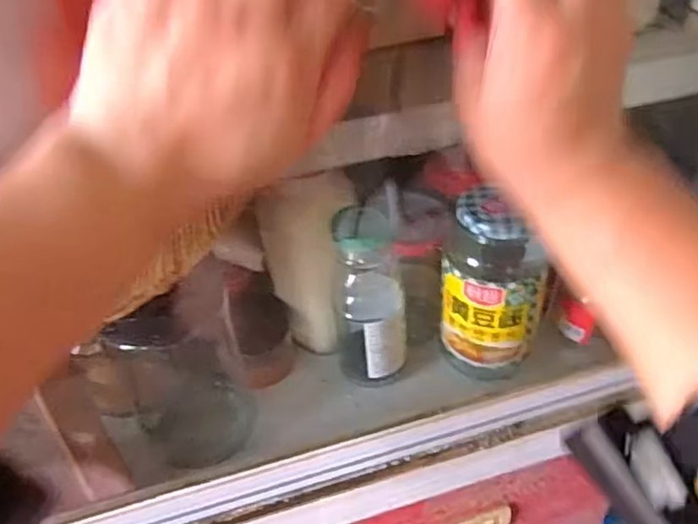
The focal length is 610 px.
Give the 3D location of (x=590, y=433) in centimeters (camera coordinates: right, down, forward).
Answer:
(10.9, 7.7, 27.3)

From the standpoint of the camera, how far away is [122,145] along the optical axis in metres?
0.219

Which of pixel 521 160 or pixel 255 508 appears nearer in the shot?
pixel 521 160

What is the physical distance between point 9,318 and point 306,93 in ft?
0.426

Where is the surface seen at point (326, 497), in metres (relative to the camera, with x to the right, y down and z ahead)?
(-0.018, 0.184, 0.476)

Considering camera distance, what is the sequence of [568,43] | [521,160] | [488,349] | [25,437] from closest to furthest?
1. [568,43]
2. [521,160]
3. [25,437]
4. [488,349]

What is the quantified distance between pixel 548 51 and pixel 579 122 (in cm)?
3.4

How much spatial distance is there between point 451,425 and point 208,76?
34.7cm

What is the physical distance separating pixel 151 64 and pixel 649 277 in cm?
20.8

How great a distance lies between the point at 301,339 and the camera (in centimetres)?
56.7

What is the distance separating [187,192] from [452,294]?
0.308m

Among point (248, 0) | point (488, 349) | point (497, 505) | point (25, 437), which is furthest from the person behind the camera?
point (497, 505)

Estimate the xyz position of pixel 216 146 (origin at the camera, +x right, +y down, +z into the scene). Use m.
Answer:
(-0.049, -0.043, 0.227)

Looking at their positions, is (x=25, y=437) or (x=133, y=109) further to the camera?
(x=25, y=437)

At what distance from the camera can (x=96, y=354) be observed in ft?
1.667

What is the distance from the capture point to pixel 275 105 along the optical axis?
22.3cm

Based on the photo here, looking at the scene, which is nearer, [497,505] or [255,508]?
[255,508]

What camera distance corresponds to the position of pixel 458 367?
54.7 cm

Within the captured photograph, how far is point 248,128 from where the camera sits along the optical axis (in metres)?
0.226

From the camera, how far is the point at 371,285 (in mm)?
485

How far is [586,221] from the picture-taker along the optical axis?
257mm

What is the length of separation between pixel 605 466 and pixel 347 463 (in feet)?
0.794

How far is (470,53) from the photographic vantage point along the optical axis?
25.5 cm
